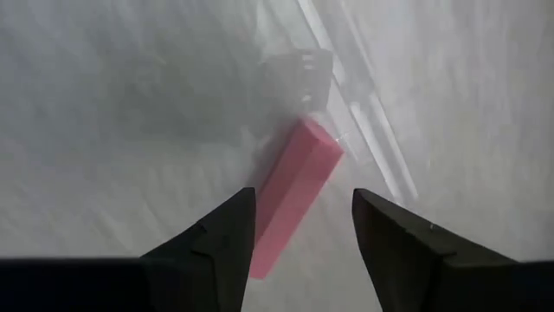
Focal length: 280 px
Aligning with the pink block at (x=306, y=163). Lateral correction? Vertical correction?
0.1 inches to the right / 0.4 inches up

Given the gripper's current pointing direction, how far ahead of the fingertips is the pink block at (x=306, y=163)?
Around 0.6 inches

